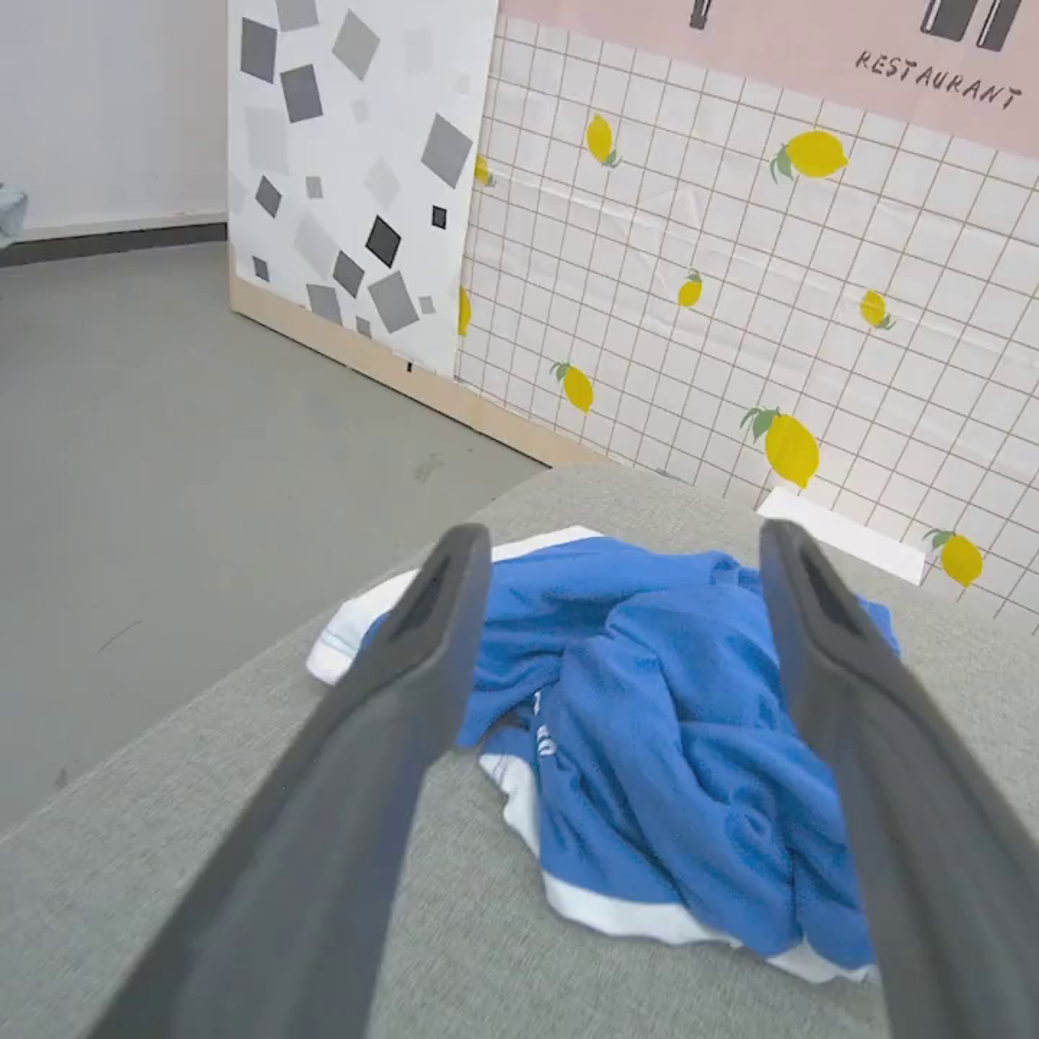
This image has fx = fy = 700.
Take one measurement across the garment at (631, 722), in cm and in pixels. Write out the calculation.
Physical size ≈ 15.8 cm
Opposite edges: (563, 532), (709, 939)
Apparent size = √((709 − 563)² + (939 − 532)²) = 432 px
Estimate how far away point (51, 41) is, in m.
1.278
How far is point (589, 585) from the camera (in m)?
0.286
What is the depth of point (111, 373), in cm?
118.4
